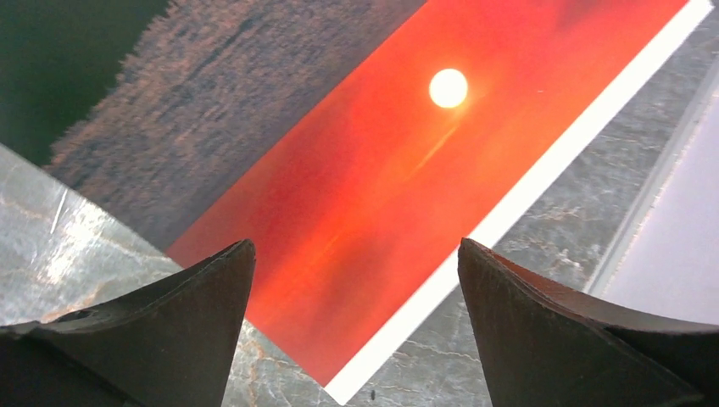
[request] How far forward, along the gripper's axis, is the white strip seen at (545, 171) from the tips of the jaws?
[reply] 9.9 cm or so.
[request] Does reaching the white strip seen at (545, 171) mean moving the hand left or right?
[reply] My answer: right.
